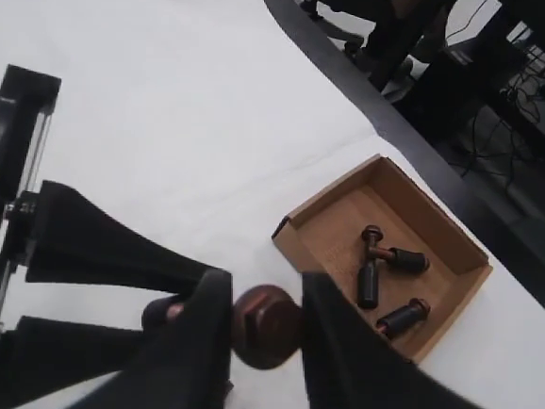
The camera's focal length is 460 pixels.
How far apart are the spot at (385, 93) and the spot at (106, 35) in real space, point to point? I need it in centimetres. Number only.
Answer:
144.2
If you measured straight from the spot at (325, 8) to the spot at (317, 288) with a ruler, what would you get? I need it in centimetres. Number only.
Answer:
201.4
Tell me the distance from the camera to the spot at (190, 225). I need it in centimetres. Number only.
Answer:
40.6
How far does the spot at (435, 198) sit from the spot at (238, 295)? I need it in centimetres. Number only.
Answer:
28.0
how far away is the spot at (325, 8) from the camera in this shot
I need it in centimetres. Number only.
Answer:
191.9
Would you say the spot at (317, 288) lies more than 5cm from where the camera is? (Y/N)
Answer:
Y.
